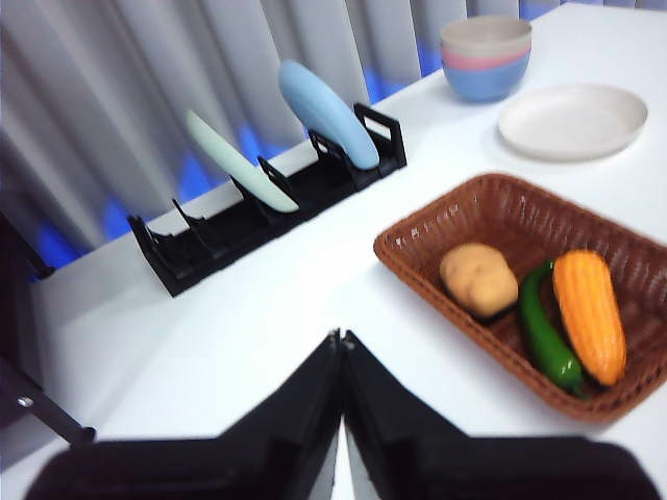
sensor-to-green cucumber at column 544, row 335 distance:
41 cm.
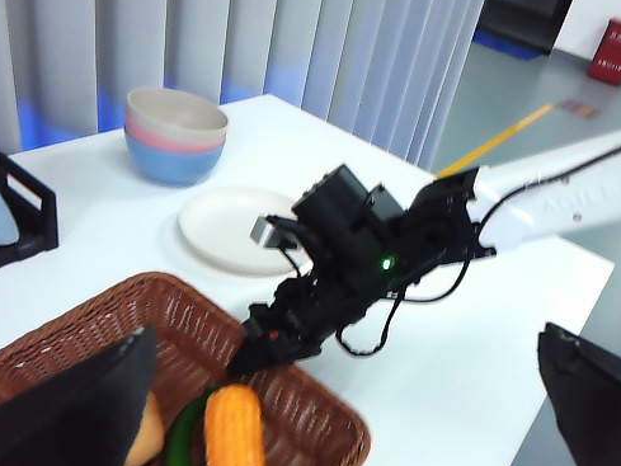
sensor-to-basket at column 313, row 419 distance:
53 cm.
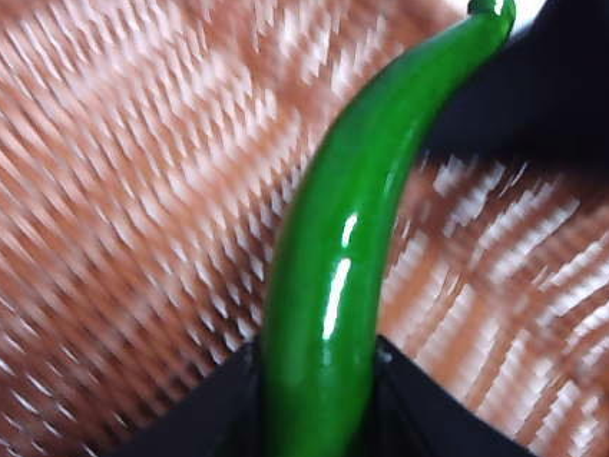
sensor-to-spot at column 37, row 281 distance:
19 cm.
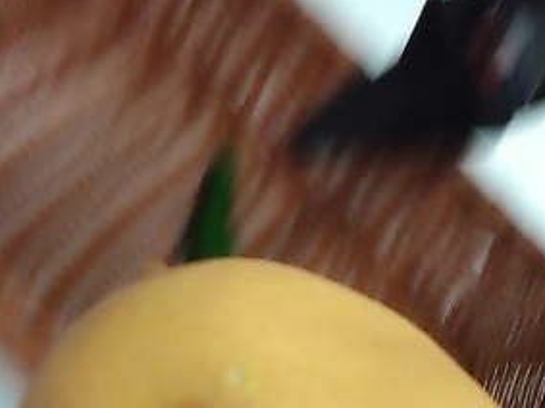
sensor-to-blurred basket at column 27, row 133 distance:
44 cm.
